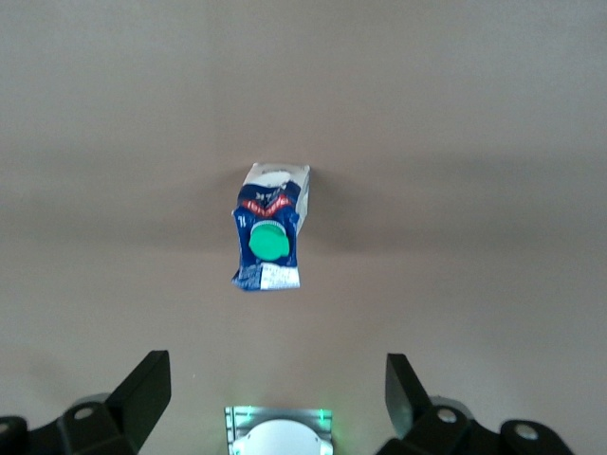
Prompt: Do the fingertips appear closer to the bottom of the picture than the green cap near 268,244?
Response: yes

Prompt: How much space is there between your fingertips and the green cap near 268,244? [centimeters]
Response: ~16.1 cm

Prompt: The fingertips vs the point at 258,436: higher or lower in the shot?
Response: higher

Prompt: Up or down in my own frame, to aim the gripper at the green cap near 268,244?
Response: up

